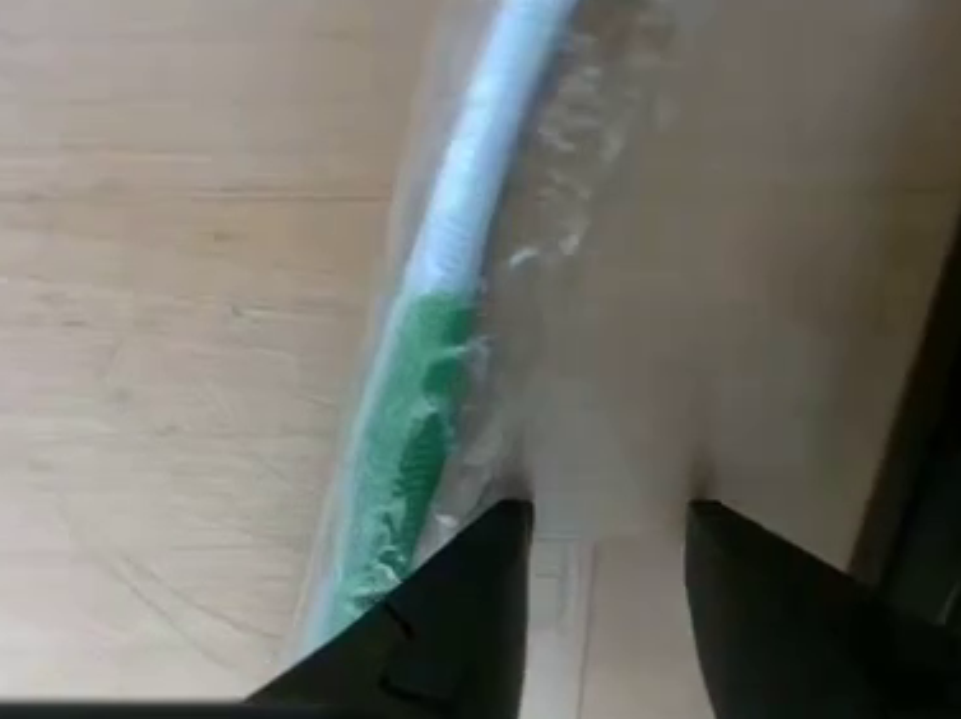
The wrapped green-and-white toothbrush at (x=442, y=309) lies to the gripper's left.
